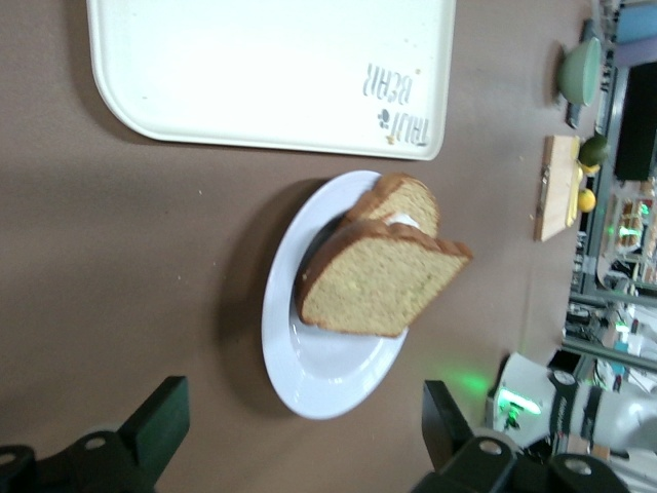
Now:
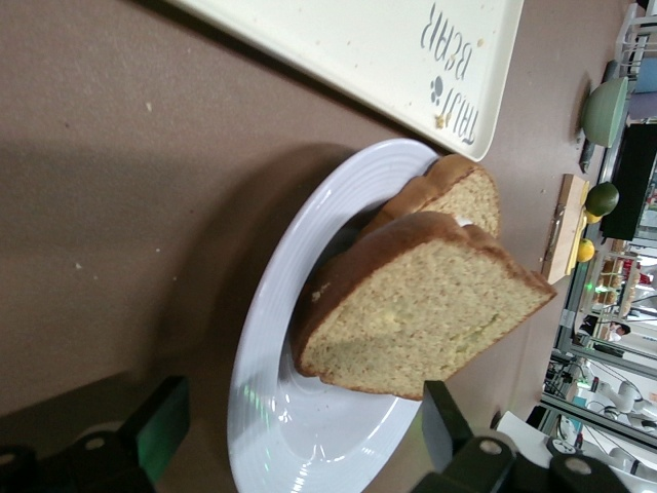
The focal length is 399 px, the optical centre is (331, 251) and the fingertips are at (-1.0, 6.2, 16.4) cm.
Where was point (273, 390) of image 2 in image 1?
[288, 337]
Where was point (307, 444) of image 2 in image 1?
[318, 370]
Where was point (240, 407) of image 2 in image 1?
[269, 349]
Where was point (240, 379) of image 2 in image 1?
[267, 331]
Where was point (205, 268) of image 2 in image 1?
[241, 267]
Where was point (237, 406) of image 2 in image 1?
[267, 348]
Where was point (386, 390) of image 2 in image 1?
[366, 331]
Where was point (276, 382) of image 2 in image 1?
[289, 332]
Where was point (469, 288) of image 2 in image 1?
[400, 261]
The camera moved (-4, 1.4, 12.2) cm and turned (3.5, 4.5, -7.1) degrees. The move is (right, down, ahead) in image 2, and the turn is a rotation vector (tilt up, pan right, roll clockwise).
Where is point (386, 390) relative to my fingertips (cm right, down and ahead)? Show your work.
In image 1: (366, 331)
Lens distortion: small
Corrected for the turn = (366, 331) rotated by (-3.5, -4.5, 7.1) degrees = (323, 358)
Disparity in x = 323 - 386 = -63 px
Pixels from centre = 323 - 331 = -8 px
Depth = (focal length * move right - pixels from centre * move ahead) / disparity = (399 * (-4) - (-8) * 12.2) / (-63) = (-1596 - (-97.6)) / (-63) = -1498.4 / (-63) = 23.8 cm
Right of the camera = (x - centre x) * depth / focal length = (386 - 331) * 23.8 / 399 = 3.3 cm
Down from the camera = (y - centre y) * depth / focal length = (390 - 251) * 23.8 / 399 = 8.3 cm
From the fingertips = (right, down, depth) - fingertips = (3.3, 8.3, 23.8) - (-1.0, 6.2, 16.4) = (4.3, 2.1, 7.4) cm
Between the fingers? no
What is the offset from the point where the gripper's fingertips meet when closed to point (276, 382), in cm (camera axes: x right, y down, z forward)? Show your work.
In image 1: (289, 332)
Lens distortion: small
Corrected for the turn = (289, 332) rotated by (-3.5, -4.5, 7.1) degrees = (245, 351)
Disparity in x = 245 - 276 = -31 px
Pixels from centre = 245 - 331 = -86 px
Depth = (focal length * move right - pixels from centre * move ahead) / disparity = (399 * (-4) - (-86) * 12.2) / (-31) = (-1596 - (-1049.2)) / (-31) = -546.8 / (-31) = 17.6 cm
Right of the camera = (x - centre x) * depth / focal length = (276 - 331) * 17.6 / 399 = -2.4 cm
Down from the camera = (y - centre y) * depth / focal length = (382 - 251) * 17.6 / 399 = 5.8 cm
From the fingertips = (right, down, depth) - fingertips = (-2.4, 5.8, 17.6) - (-1.0, 6.2, 16.4) = (-1.4, -0.4, 1.2) cm
Between the fingers? maybe
